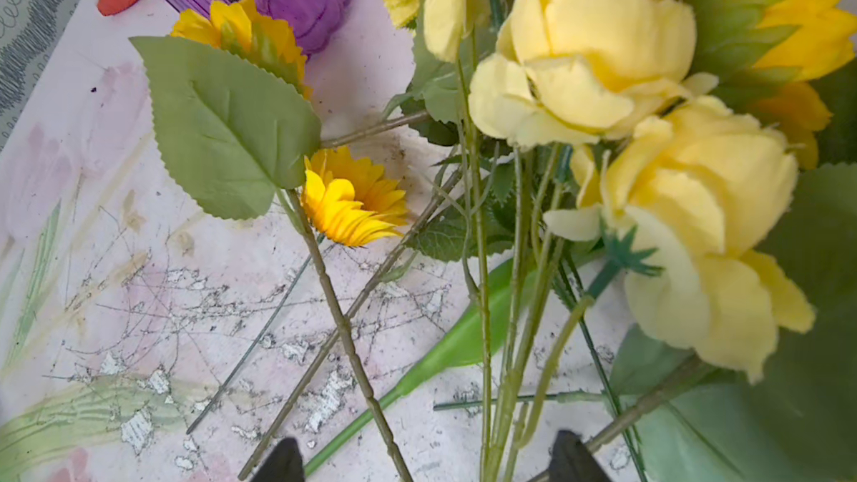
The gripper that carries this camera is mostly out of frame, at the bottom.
The lateral offset of the bare stem @ <290, 199> from the gripper fingertips is 65 mm to the left.
